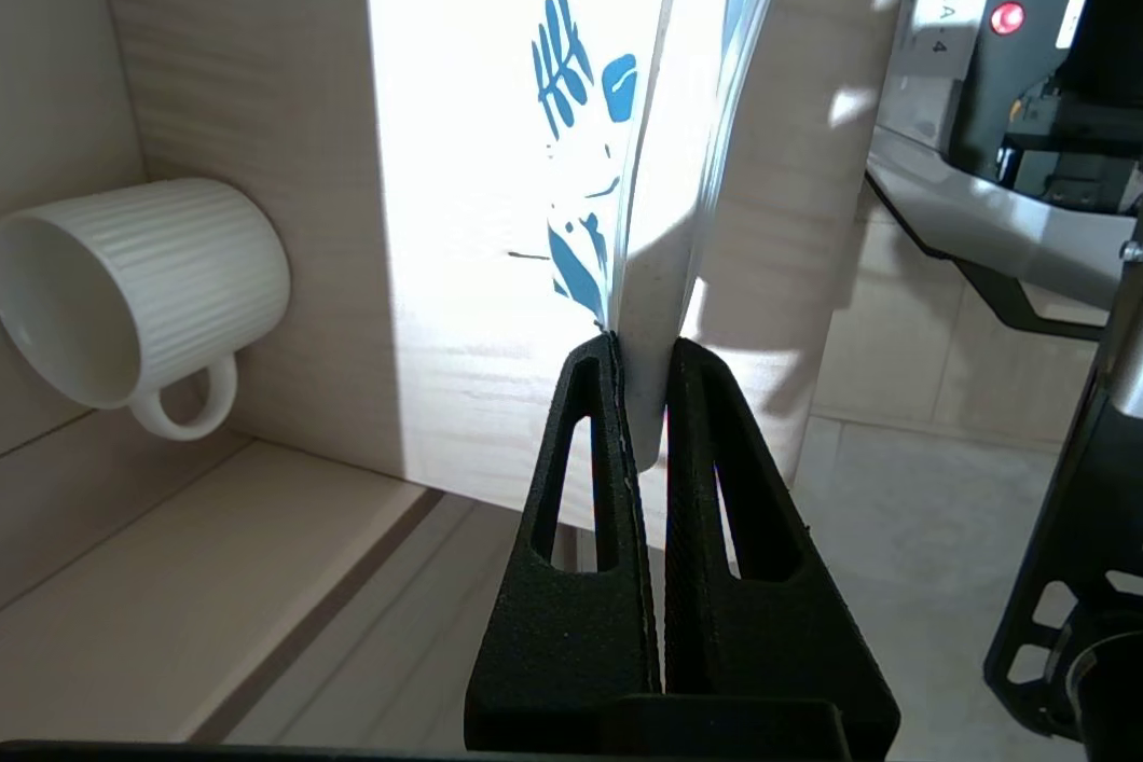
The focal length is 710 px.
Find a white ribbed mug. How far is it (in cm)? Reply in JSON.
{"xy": [137, 273], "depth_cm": 28.7}
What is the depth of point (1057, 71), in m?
0.650
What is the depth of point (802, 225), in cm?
28.3
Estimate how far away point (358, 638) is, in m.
0.360
